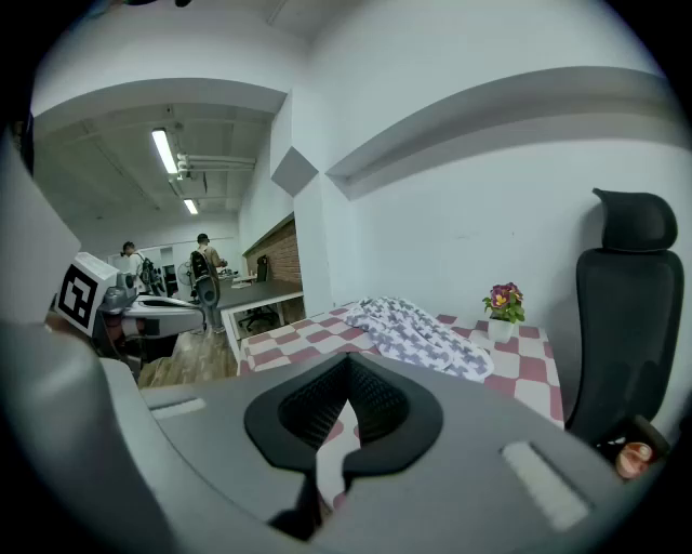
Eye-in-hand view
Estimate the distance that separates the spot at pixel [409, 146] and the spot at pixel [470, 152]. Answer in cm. 25.6 cm
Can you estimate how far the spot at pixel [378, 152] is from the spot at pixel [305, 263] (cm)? 77.3 cm
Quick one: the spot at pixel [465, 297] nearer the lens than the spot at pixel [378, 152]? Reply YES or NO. YES
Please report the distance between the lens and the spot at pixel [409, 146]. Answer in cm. 55.4 cm
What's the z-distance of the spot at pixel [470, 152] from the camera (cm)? 39.3 cm
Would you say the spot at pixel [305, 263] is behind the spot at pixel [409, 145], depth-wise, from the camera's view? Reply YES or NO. YES
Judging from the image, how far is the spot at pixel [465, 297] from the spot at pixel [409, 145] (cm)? 64.5 cm
